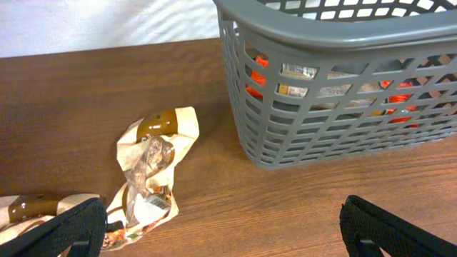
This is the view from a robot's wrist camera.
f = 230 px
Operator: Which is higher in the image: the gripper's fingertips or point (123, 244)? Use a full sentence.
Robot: In the image, the gripper's fingertips appear higher than point (123, 244).
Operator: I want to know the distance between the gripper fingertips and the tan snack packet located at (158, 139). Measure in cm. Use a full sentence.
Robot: The gap from the gripper tips to the tan snack packet located at (158, 139) is around 26.2 centimeters.
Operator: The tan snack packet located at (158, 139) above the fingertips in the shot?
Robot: Yes.
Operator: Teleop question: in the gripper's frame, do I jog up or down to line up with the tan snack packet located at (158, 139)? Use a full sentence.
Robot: In the gripper frame, the vertical direction toward the tan snack packet located at (158, 139) is down.
